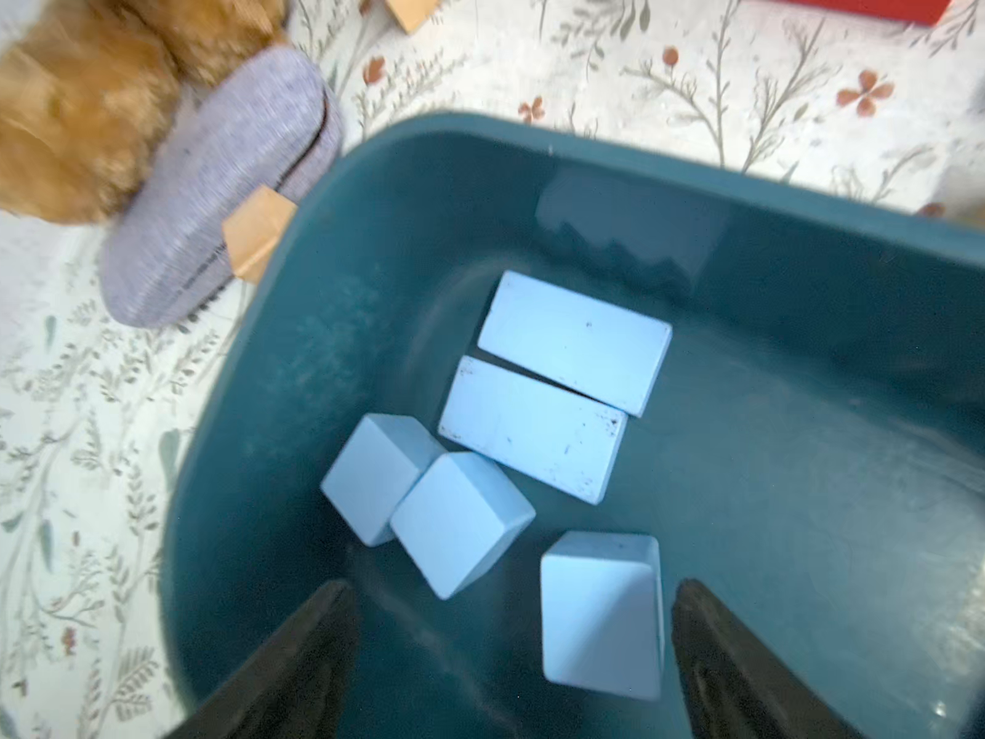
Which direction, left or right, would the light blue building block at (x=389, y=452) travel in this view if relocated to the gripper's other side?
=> right
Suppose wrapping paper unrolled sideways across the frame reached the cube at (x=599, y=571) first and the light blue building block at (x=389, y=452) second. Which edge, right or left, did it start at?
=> right
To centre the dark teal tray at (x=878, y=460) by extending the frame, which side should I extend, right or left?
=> right
